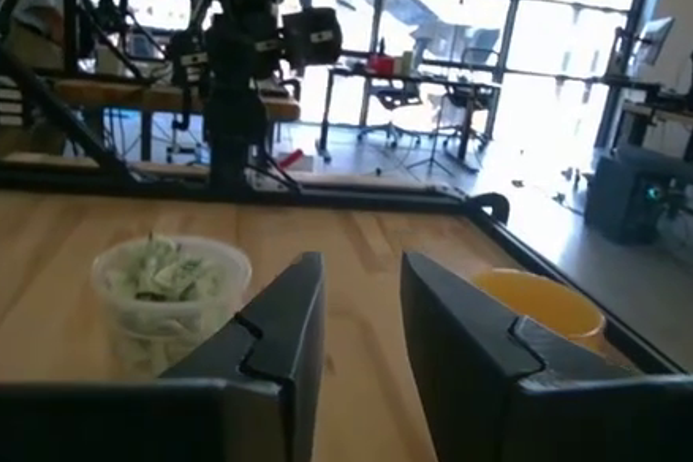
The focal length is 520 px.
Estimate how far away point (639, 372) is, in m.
0.444
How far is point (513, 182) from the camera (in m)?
4.320
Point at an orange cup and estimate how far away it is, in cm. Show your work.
Location: (535, 302)
Endpoints: (484, 271), (601, 329)
Size in pixels = √((601 − 484)² + (329 − 271)²) = 131 px
True size ≈ 8.1 cm
Distance = focal length × true size ÷ size in pixels = 520 × 8.1 ÷ 131 = 32.2 cm
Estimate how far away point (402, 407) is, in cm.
36.9
